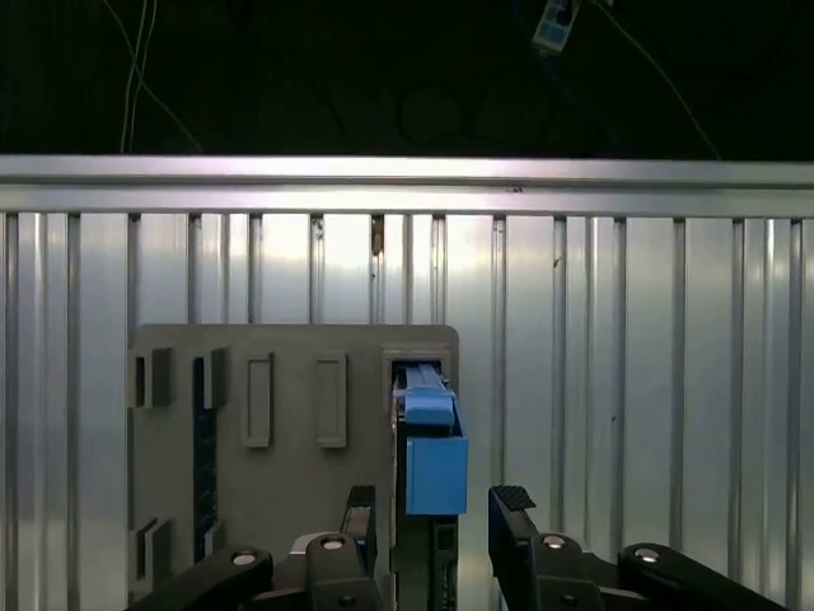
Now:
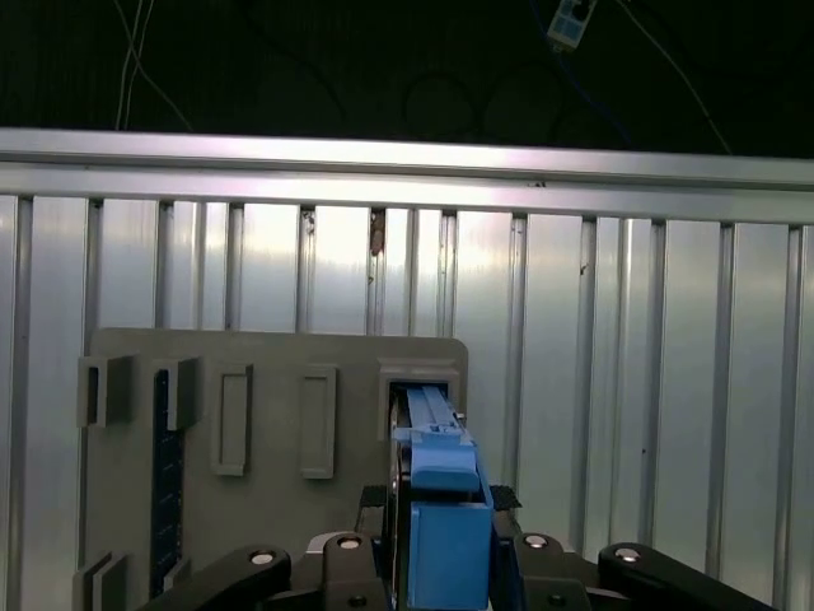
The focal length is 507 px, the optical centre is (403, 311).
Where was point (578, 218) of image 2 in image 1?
[550, 218]
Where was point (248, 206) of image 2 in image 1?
[265, 216]
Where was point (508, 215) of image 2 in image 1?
[489, 217]
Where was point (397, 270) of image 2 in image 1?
[395, 268]
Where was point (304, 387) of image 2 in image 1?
[319, 370]
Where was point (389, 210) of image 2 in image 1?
[387, 216]
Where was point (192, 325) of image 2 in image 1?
[220, 319]
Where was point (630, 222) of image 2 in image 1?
[595, 220]
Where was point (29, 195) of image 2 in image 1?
[77, 212]
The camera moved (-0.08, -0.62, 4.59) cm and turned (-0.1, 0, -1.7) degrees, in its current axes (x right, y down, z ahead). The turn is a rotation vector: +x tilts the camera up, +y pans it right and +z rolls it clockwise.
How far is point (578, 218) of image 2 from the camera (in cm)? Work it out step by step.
Same point in image 1: (550, 218)
Lens distortion: small
With the camera's turn undone = (550, 218) rotated by (0.1, 0, 1.7) degrees = (553, 221)
Shift in x = 553 - 578 = -25 px
Pixels from centre = 553 - 403 = 150 px
Depth = (focal length × move right - pixels from centre × move ahead) / shift = (507 × (-0.08) - 150 × 4.59) / (-25) = (-40.56 - 688.5) / (-25) = -729.06 / (-25) = 29.2 cm
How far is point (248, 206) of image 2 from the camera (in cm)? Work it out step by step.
Same point in image 1: (265, 216)
Lens distortion: small
With the camera's turn undone = (265, 216) rotated by (0.1, 0, 1.7) degrees = (268, 211)
Shift in x = 268 - 248 = 20 px
Pixels from centre = 268 - 403 = -135 px
Depth = (focal length × move right - pixels from centre × move ahead) / shift = (507 × (-0.08) - (-135) × 4.59) / 20 = (-40.56 - (-619.65)) / 20 = 579.09 / 20 = 29.0 cm
